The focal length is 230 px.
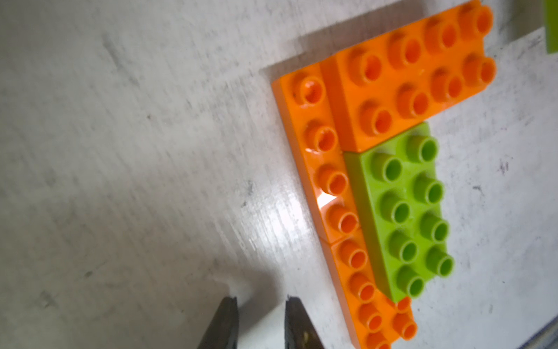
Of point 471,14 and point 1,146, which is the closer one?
point 1,146

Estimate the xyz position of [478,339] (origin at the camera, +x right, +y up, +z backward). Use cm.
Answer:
(12.9, -10.1, -16.2)

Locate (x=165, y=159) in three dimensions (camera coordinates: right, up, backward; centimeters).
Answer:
(-3.9, 0.5, -7.8)

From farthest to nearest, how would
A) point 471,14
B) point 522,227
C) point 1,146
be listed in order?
point 522,227, point 471,14, point 1,146

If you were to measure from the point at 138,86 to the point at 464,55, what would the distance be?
4.53 inches

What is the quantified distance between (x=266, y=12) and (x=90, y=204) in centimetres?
8.5

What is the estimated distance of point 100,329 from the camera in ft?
0.26

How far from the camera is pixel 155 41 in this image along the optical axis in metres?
0.07

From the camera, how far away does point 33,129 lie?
6.3 centimetres

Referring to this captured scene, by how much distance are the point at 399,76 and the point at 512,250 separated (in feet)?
0.49

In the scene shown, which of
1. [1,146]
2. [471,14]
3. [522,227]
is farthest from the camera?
[522,227]

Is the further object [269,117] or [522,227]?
[522,227]

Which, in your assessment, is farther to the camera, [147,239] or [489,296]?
[489,296]

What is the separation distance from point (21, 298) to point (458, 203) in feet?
0.63

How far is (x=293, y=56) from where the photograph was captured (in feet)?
0.29

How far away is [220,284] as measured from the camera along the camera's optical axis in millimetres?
92

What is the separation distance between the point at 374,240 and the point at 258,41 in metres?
0.08

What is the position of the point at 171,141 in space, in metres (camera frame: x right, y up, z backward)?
(-0.037, 0.010, -0.077)

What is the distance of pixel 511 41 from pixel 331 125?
0.381 feet

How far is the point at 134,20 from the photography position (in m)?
0.07

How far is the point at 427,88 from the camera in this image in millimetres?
89

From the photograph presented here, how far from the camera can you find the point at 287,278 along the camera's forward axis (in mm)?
103

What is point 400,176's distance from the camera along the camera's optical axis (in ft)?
0.28
